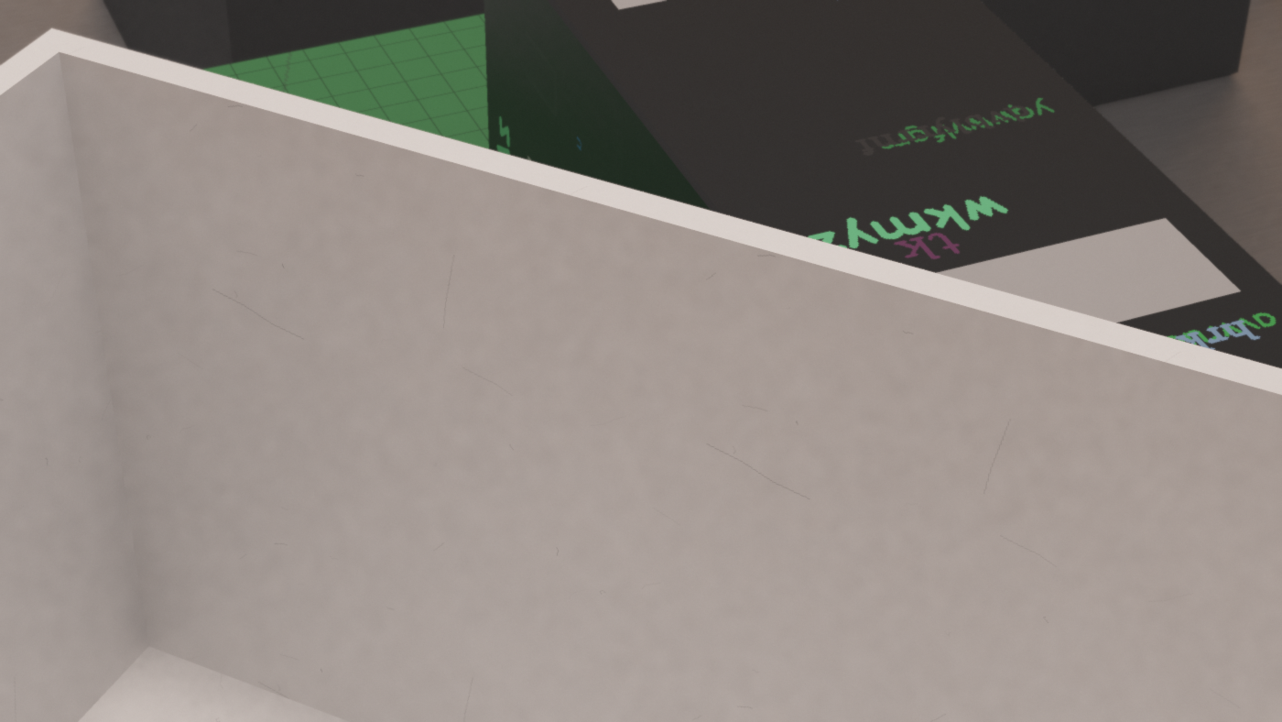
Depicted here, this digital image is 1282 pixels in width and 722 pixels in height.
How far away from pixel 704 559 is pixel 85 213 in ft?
0.351

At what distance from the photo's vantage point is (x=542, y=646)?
38.1cm

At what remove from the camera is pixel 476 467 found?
365 mm

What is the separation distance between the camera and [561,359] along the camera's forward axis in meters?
0.345

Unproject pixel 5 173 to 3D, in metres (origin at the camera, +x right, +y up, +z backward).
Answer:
(-0.090, 0.027, -0.353)

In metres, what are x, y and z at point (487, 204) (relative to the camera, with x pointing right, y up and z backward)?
(-0.021, 0.021, -0.336)

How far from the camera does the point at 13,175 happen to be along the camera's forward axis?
0.355 metres

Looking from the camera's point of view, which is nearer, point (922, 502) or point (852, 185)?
point (922, 502)

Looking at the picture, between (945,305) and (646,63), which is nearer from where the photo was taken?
(945,305)

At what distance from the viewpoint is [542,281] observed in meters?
0.339

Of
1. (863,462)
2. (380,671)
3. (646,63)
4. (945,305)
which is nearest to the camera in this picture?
(945,305)

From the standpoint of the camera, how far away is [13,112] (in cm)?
35.1

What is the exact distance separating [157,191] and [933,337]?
121 millimetres

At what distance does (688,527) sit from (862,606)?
1.07 inches

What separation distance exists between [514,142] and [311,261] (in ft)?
0.532

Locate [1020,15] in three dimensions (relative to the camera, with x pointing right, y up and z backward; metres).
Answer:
(0.278, 0.254, -1.824)

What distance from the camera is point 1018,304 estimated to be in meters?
0.309

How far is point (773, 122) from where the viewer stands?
17.20 inches

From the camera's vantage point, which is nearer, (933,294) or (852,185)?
(933,294)

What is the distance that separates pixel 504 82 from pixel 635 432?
0.181m

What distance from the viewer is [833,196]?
0.418 m

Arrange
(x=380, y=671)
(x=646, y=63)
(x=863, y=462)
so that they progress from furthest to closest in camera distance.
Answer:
(x=646, y=63) > (x=380, y=671) > (x=863, y=462)

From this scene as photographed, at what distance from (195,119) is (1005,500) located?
4.94 inches
